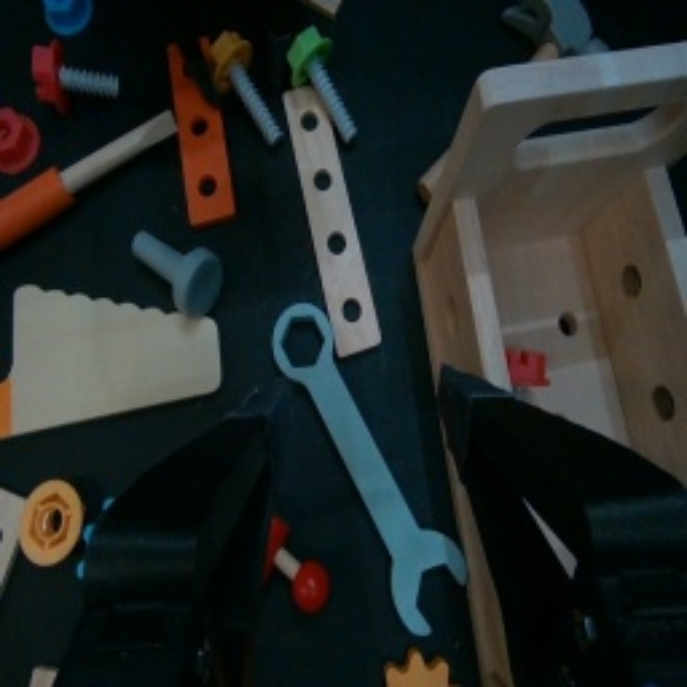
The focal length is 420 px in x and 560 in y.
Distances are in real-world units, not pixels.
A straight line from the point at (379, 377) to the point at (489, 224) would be 9 centimeters long.
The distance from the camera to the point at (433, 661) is 22 centimeters.
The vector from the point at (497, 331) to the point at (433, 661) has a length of 13 centimeters.
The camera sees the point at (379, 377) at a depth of 25 centimeters.
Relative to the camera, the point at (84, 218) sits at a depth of 26 centimeters.
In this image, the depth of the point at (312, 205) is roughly 27 centimeters.
